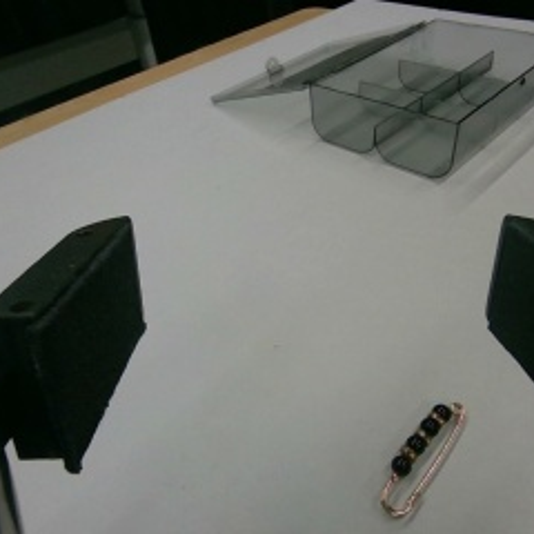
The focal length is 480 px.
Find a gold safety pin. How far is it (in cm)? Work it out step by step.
Position in the image: (443, 414)
Edge pixels: (403, 445), (440, 470)
Size in the image = sqrt((440 - 403)^2 + (470 - 445)^2) = 45 px
Actual size: about 1.7 cm
Distance from the camera = focal length * actual size / size in the image = 480 * 1.7 / 45 = 18.1 cm
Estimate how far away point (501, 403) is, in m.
0.203
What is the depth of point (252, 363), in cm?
23.2
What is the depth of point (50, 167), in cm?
40.0
